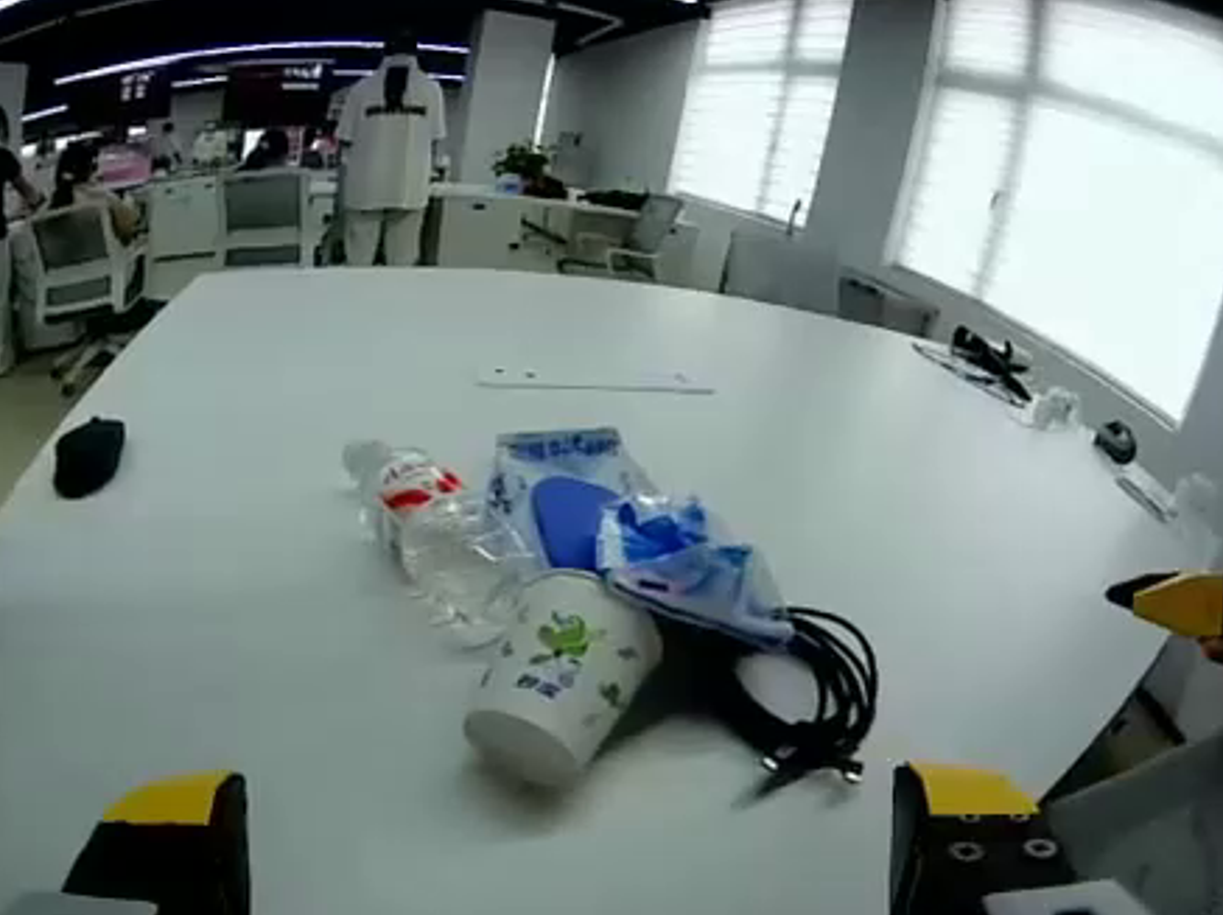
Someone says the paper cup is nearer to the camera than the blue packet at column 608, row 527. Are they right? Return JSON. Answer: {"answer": "yes"}
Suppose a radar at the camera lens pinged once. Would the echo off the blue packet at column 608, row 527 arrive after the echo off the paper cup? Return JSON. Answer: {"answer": "yes"}
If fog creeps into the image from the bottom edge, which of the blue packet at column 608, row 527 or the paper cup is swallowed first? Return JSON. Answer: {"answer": "the paper cup"}
